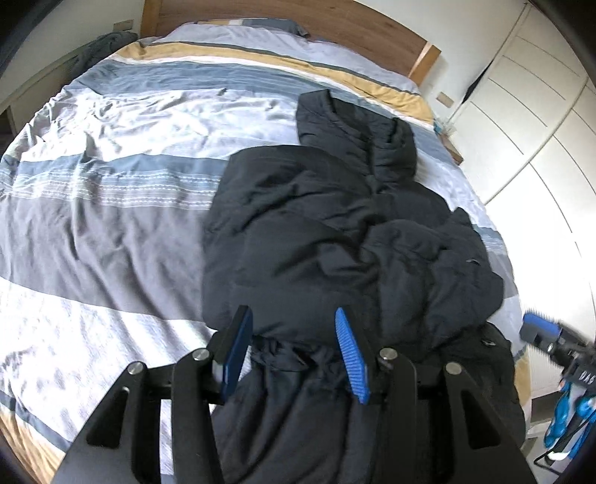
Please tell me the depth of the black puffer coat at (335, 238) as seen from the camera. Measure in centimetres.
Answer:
I'd say 21.1 centimeters.
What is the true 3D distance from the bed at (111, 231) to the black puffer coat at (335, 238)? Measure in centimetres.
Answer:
Around 27.5 centimeters, point to point.
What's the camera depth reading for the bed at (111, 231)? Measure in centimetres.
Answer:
It's roughly 22.0 centimeters from the lens.
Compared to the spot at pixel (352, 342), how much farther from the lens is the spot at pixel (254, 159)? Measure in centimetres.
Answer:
16.9 centimeters behind.
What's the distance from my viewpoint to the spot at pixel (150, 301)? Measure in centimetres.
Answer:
20.3 centimeters, roughly.
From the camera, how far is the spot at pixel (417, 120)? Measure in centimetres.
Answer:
It's about 90.0 centimeters away.
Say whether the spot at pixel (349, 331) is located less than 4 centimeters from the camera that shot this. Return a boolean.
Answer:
False
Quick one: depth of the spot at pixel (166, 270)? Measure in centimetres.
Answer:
That's 22.6 centimeters.
